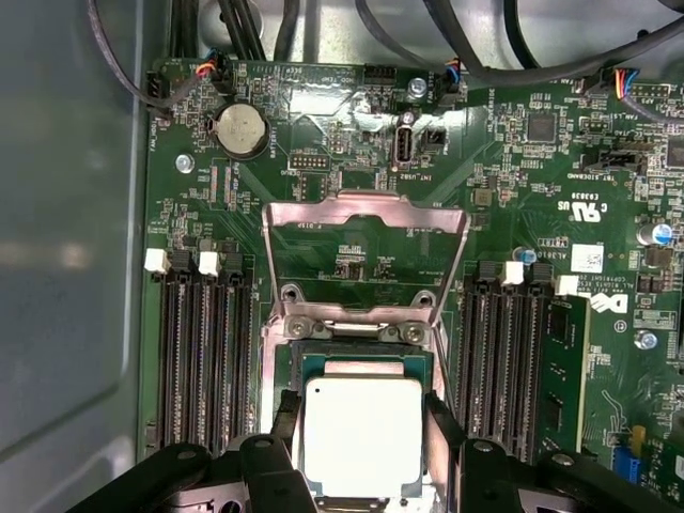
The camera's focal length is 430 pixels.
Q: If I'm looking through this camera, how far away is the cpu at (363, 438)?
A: Approx. 14.8 centimeters
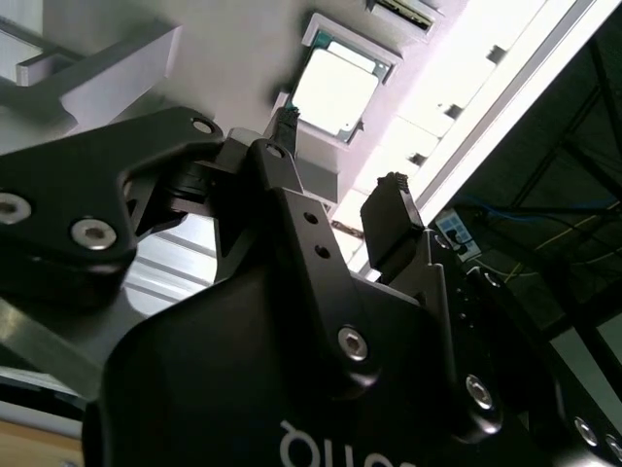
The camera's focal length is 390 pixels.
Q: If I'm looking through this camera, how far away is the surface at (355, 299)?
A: Approx. 7.9 centimeters
